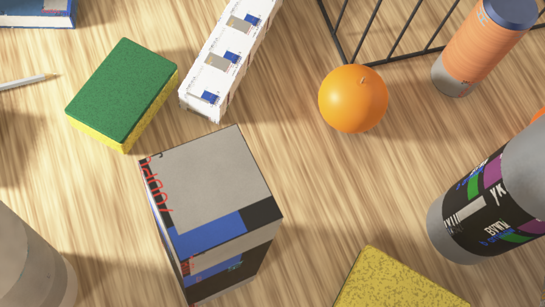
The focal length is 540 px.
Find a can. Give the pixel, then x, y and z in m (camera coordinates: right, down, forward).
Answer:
(482, 44), at (0.199, -0.104, 0.515)

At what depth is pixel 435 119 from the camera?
0.592m

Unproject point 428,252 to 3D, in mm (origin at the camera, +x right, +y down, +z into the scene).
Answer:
(153, 97, 532)

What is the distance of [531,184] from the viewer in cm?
37.4

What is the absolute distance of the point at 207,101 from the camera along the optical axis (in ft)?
1.729

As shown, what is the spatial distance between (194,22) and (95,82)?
0.139 meters

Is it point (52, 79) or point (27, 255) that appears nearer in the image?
point (27, 255)

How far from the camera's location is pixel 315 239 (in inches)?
20.61

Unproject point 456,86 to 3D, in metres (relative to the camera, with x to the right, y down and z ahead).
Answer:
(0.198, -0.072, 0.582)

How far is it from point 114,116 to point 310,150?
0.197m

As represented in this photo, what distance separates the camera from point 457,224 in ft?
1.577

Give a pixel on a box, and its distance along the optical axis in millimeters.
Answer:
(211, 212), 304 millimeters

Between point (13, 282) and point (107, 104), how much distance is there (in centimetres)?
22.3

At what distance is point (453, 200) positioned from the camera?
19.07 inches

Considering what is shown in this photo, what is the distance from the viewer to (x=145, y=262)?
0.497 m

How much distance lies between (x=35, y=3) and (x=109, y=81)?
12.9cm

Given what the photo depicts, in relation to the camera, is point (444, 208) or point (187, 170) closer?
point (187, 170)

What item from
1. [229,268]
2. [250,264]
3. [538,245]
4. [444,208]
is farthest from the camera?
[538,245]

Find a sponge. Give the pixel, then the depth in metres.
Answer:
(123, 95), 0.523 metres

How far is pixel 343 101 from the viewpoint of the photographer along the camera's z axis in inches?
20.48
